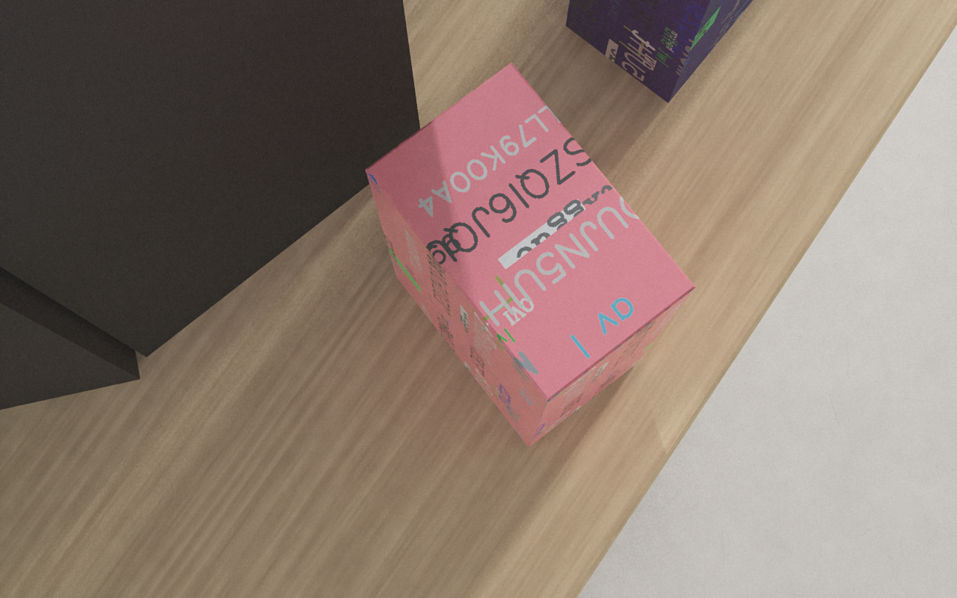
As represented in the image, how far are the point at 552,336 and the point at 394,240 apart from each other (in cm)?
10.2

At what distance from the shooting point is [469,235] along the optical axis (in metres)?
0.428

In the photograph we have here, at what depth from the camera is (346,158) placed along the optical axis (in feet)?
1.814

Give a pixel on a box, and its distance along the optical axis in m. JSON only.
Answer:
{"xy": [523, 253], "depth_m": 0.427}

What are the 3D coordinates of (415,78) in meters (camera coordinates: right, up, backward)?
(-0.029, 0.103, -0.616)

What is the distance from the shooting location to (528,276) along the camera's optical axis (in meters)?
0.425

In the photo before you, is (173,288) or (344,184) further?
(344,184)

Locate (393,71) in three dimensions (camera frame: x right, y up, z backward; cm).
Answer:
(-3.2, 8.7, -50.7)

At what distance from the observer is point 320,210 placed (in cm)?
58.8

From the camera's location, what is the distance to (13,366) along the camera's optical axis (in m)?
0.505

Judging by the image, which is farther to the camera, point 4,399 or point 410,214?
point 4,399

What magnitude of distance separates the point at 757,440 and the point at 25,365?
1097 millimetres

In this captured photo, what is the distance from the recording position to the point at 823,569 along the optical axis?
1.454 meters

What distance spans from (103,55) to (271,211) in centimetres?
19.8

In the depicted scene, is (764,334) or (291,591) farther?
(764,334)

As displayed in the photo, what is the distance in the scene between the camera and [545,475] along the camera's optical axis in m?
0.580

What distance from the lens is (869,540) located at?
1.460 meters

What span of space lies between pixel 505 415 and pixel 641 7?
0.602ft
